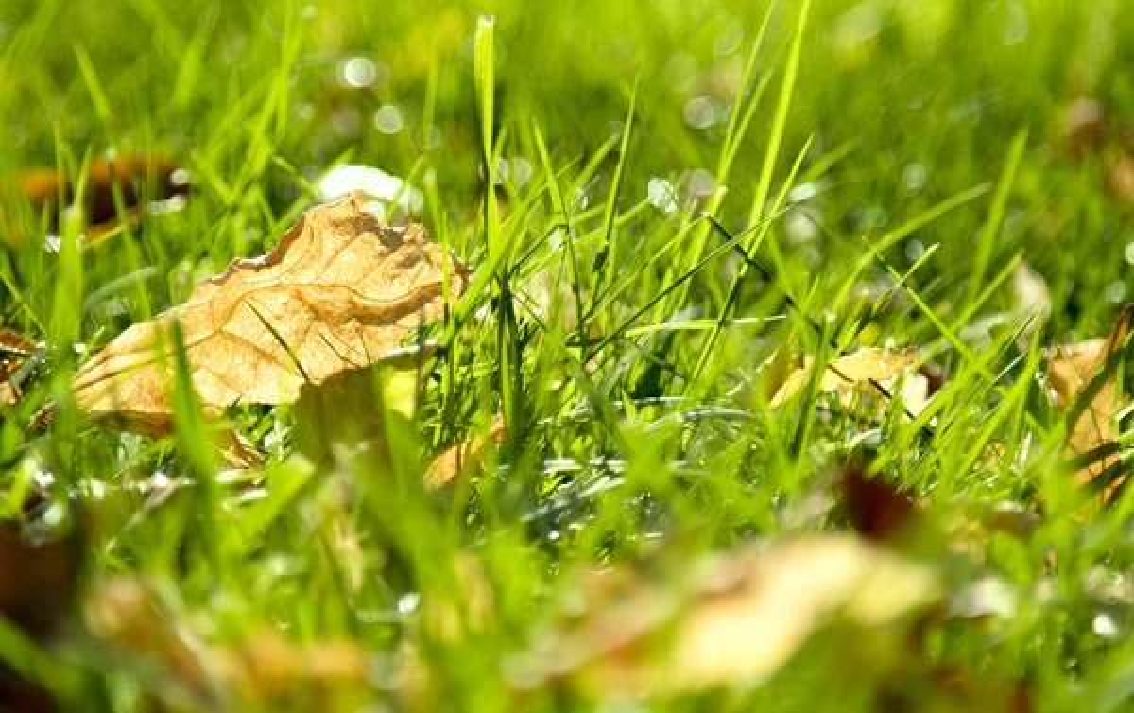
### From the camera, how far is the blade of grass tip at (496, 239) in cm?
39.1 centimeters

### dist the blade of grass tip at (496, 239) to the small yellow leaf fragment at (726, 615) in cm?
12.6 centimeters

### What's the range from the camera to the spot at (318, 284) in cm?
39.2 centimeters

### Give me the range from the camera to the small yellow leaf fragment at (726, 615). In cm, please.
28.1 centimeters

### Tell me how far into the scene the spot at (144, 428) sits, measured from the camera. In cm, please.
37.7 centimeters

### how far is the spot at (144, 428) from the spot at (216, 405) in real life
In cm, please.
1.8 centimeters

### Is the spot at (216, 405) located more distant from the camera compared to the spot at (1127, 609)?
yes

